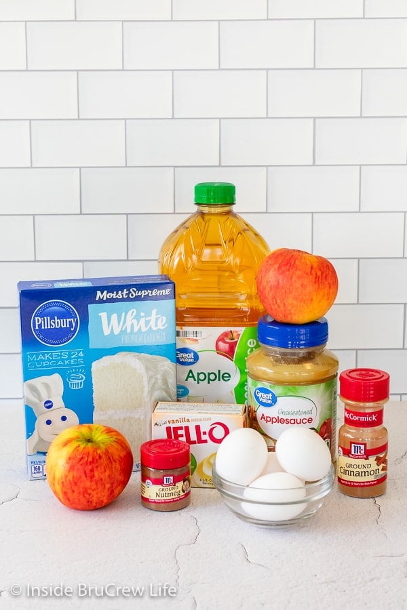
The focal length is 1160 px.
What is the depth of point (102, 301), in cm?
106.3
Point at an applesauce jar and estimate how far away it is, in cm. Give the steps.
Position in the image: (292, 380)
Opposite edges: (288, 324), (333, 460)
Span in the image = sqrt((333 - 288)^2 + (460 - 324)^2) = 143 px
Physical span ≈ 12.9 cm
Distance from the camera = focal length * physical span / span in the image = 1160 * 12.9 / 143 = 104.6 cm
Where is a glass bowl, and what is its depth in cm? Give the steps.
Position in the image: (273, 500)
Opposite edges: (222, 499), (322, 501)
Span in the image = sqrt((322 - 222)^2 + (501 - 499)^2) = 100 px
Physical span ≈ 8.4 cm
Distance from the camera = focal length * physical span / span in the image = 1160 * 8.4 / 100 = 97.4 cm
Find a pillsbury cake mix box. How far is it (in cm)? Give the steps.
Position in the image: (95, 356)
Opposite edges: (28, 476), (142, 277)
Span in the image = sqrt((142 - 28)^2 + (476 - 277)^2) = 229 px
Physical span ≈ 21.3 cm
Distance from the camera = focal length * physical span / span in the image = 1160 * 21.3 / 229 = 107.9 cm
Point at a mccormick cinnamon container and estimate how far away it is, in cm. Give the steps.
Position in the image: (363, 432)
Opposite edges: (361, 496), (365, 369)
Span in the image = sqrt((365 - 361)^2 + (496 - 369)^2) = 127 px
Physical span ≈ 11.4 cm
Distance from the camera = focal length * physical span / span in the image = 1160 * 11.4 / 127 = 104.1 cm
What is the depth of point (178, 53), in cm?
121.7
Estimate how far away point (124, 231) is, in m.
1.251
